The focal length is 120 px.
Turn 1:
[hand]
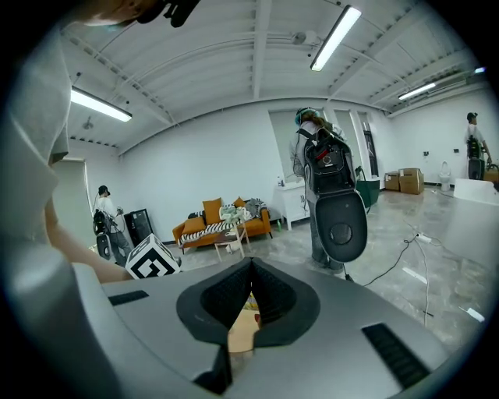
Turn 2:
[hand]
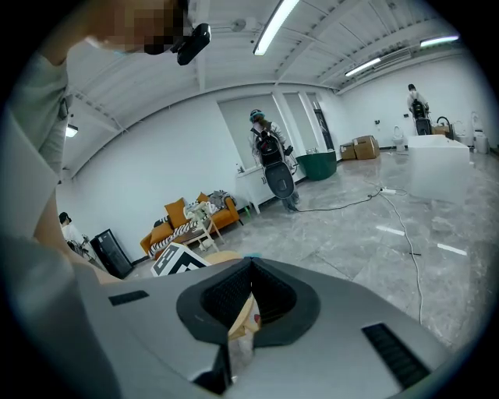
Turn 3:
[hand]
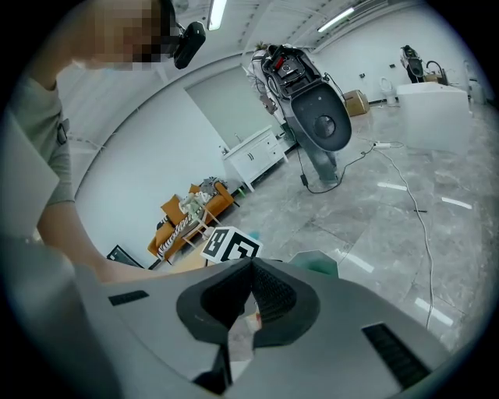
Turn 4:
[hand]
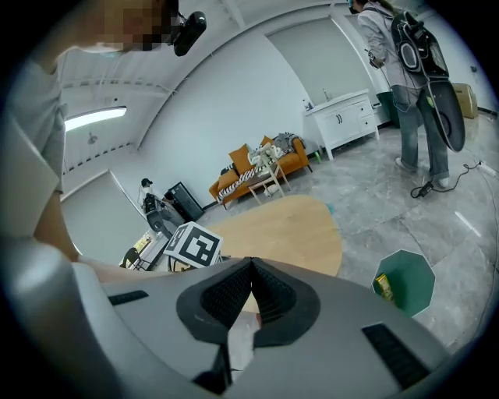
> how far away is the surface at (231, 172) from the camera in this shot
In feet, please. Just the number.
7.1
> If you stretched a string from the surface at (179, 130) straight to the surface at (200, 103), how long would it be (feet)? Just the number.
2.5
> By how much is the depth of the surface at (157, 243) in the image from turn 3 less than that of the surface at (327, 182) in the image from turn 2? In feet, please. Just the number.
2.2
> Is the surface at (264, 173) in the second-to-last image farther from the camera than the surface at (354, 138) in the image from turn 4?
Yes.
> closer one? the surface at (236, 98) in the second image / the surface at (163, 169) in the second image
surface at (163, 169) in the second image
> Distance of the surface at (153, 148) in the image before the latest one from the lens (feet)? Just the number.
5.6
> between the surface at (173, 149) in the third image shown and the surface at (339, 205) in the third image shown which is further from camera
surface at (173, 149) in the third image shown
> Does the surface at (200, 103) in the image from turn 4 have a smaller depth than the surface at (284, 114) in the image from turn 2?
Yes.
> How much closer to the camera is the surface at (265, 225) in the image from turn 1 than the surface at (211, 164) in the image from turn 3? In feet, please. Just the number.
1.2
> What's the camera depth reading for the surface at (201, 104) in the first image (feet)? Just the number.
6.4
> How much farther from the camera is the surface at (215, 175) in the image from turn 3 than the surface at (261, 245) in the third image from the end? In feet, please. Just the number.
3.2
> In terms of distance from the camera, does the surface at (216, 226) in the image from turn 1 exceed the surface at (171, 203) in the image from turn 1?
No.
